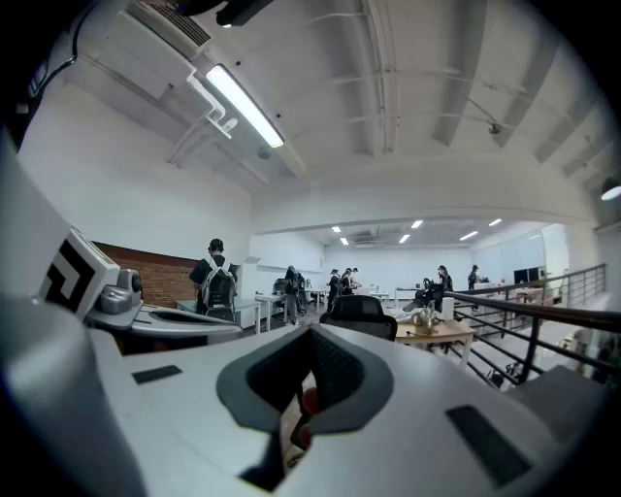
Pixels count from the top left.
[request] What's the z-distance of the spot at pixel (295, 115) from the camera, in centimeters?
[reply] 158.3
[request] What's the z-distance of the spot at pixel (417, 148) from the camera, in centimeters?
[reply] 191.8
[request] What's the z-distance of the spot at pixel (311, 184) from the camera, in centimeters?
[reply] 255.7
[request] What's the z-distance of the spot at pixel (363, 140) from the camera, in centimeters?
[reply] 201.9
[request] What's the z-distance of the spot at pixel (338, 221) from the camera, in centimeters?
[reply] 228.9
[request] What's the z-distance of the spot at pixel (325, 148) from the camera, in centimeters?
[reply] 220.5
